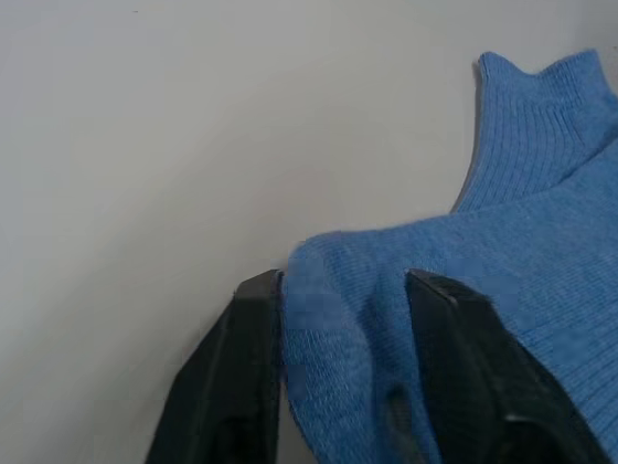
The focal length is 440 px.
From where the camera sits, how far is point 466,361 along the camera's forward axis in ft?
0.216

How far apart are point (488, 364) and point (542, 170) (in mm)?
116

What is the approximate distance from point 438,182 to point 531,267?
0.046m

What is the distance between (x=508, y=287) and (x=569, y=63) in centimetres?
14.3

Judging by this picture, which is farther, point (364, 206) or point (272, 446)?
point (364, 206)

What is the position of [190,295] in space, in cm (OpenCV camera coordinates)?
(-3.2, 1.7, 11.5)

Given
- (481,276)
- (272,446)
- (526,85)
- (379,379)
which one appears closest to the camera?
(272,446)

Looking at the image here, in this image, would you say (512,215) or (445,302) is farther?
(512,215)

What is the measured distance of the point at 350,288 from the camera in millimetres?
104

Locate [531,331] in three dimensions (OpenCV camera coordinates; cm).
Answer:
(6.0, 2.7, 11.6)

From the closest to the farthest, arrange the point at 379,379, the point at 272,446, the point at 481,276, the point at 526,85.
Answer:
the point at 272,446
the point at 379,379
the point at 481,276
the point at 526,85

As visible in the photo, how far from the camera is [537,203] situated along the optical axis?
146mm

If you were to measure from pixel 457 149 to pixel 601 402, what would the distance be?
0.101 metres

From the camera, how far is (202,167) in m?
0.140

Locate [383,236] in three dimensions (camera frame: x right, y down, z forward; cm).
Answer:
(2.0, 0.1, 11.9)

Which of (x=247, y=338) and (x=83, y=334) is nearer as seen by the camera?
(x=247, y=338)

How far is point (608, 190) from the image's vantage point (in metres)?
0.159

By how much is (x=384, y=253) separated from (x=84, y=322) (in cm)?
7.9

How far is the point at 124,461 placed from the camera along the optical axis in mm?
95

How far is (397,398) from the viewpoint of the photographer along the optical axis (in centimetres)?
9.3

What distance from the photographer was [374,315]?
4.07 inches

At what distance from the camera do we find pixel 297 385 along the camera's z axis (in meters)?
0.083

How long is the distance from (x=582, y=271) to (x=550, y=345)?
3.3cm
